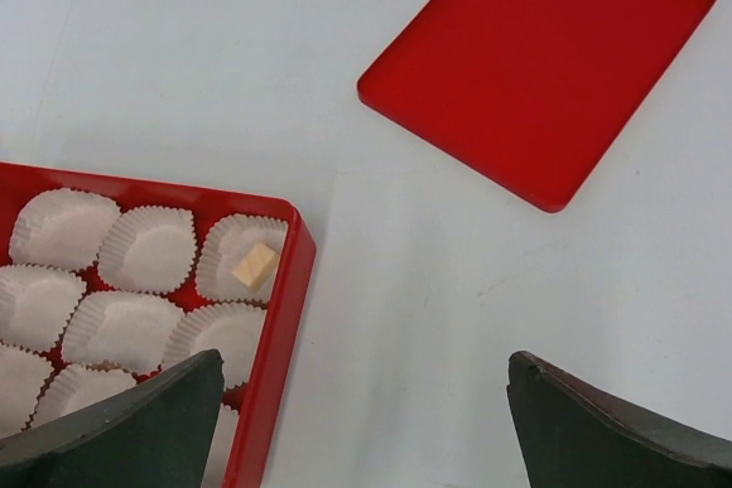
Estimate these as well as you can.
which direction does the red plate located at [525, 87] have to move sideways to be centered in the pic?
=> Left
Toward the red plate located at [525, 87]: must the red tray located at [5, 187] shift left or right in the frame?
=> Right
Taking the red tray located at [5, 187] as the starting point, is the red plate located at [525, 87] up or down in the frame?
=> Up
